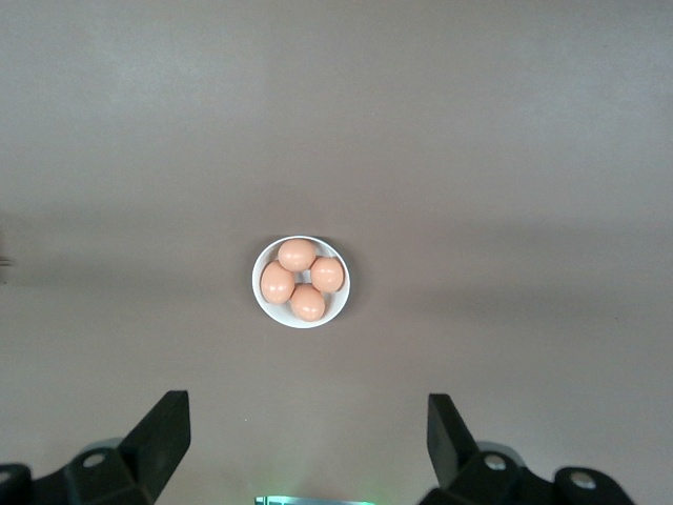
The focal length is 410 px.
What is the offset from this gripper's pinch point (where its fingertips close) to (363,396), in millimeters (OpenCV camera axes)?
(46, 147, 428)

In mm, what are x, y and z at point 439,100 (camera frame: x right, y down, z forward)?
(117, -179, 473)

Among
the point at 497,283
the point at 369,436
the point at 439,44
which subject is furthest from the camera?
the point at 369,436

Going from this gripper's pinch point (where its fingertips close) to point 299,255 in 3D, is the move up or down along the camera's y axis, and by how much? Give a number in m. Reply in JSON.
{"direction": "up", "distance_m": 0.059}

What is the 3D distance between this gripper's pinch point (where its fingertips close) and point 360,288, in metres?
0.382

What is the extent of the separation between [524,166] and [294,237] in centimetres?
29.1

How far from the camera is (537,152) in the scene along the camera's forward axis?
1.593 ft

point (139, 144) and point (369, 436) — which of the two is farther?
point (369, 436)

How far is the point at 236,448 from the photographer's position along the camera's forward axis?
0.628m

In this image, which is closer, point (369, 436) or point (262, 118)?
point (262, 118)

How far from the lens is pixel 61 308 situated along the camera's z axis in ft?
1.868

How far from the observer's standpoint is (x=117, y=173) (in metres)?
0.512

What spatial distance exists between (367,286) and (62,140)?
42.7cm

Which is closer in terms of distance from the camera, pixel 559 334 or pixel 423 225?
pixel 423 225

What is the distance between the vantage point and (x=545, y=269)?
1.729 ft

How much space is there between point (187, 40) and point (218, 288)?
1.003 ft

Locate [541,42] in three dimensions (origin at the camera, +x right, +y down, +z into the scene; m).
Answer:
(0.227, -0.238, 0.452)

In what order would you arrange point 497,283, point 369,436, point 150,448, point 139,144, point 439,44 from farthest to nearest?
1. point 369,436
2. point 497,283
3. point 139,144
4. point 439,44
5. point 150,448

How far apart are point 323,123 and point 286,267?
6.99 inches

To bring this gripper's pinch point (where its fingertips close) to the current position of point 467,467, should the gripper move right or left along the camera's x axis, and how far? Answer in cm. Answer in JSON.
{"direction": "right", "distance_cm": 4.4}

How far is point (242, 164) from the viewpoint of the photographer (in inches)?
19.79

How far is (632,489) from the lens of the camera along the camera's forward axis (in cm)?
62.2

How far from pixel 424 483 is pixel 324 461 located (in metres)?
0.162

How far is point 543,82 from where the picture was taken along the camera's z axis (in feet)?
1.522

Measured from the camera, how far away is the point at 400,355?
0.570m

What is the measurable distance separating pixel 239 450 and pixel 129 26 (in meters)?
0.597

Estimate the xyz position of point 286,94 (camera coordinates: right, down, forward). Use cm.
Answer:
(-6.2, -18.8, 47.8)
